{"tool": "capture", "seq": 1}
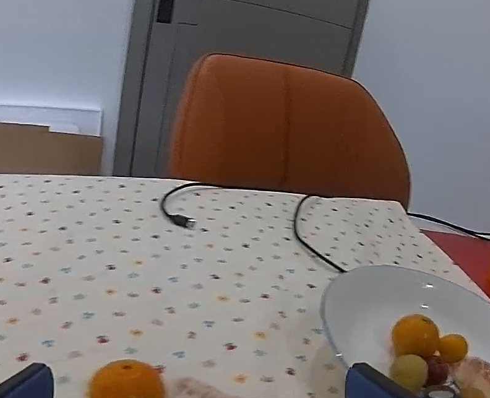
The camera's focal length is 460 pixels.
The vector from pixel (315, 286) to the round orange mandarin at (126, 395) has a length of 23.3cm.
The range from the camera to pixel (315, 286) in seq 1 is 41.2cm.
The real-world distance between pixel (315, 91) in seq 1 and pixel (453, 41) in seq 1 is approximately 74.3cm.
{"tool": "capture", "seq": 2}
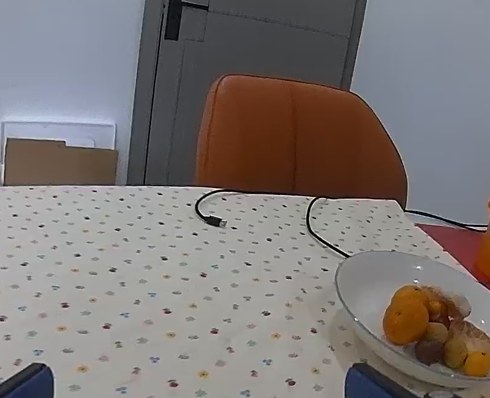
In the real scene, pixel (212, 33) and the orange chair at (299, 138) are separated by 100.2cm, point to point.
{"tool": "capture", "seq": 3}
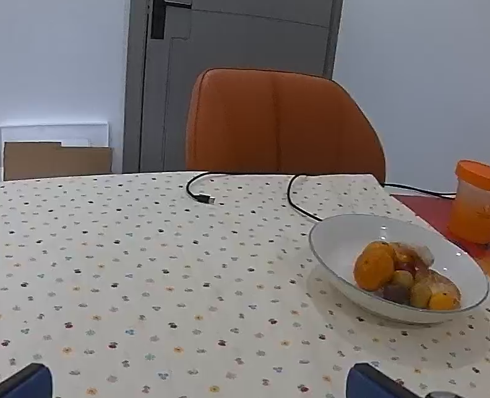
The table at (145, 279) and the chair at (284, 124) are 60.9cm apart.
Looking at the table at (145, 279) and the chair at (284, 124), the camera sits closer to the table.
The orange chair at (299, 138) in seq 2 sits 90.0cm from the camera.
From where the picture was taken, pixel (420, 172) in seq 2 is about 148.8cm away.
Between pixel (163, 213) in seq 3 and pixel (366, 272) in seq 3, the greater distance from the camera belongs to pixel (163, 213) in seq 3.
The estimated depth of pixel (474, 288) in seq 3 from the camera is 45.2cm.
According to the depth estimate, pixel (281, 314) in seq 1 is 35.9cm from the camera.
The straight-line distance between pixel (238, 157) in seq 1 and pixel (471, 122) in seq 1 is 82.8cm.
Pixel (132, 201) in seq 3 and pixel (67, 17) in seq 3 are 135.4cm apart.
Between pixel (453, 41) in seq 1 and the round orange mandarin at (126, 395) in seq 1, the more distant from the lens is pixel (453, 41) in seq 1.
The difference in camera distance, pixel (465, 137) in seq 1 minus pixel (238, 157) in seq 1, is 50.5cm.
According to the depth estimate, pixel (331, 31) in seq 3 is 194.0cm from the camera.
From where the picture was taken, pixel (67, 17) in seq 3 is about 162.1cm away.
